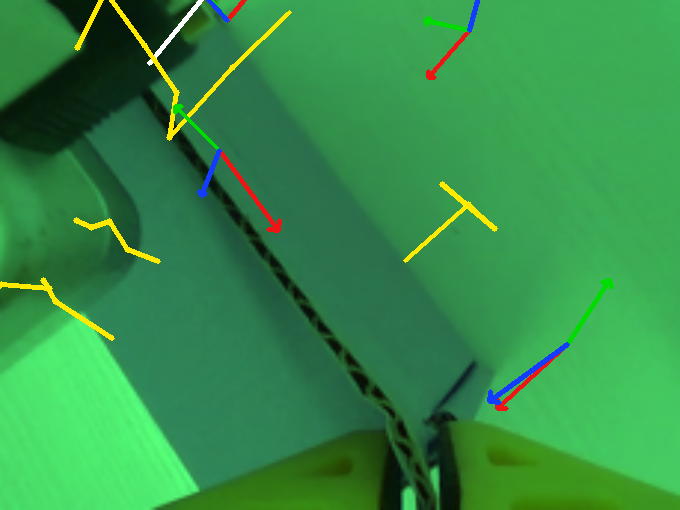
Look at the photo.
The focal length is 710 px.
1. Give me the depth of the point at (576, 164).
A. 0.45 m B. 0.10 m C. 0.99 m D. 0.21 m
D.
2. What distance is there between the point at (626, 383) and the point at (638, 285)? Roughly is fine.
0.03 m.
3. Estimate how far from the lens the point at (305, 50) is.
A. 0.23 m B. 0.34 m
A.
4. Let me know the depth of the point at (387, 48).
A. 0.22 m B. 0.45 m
A.
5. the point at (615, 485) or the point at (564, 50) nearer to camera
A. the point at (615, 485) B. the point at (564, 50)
A.
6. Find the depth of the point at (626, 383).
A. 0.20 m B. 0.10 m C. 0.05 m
A.
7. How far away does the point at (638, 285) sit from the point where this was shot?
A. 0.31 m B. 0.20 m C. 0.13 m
B.
